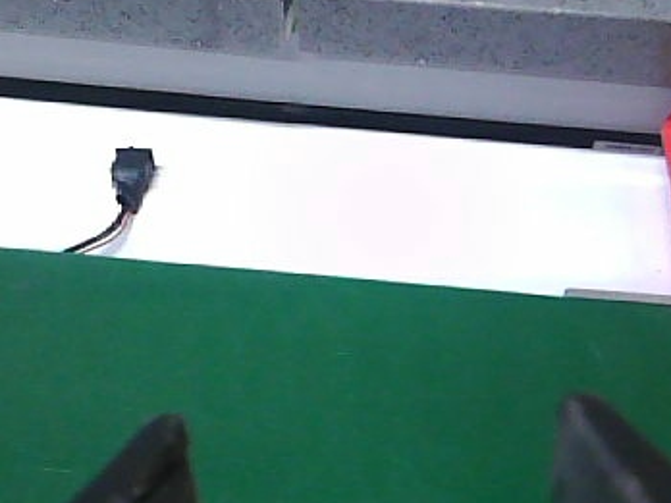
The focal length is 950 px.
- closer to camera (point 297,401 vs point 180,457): point 180,457
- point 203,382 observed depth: 355 mm
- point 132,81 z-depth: 572 mm
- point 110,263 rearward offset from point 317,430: 54 mm
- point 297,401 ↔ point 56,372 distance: 91 mm
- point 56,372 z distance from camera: 360 mm
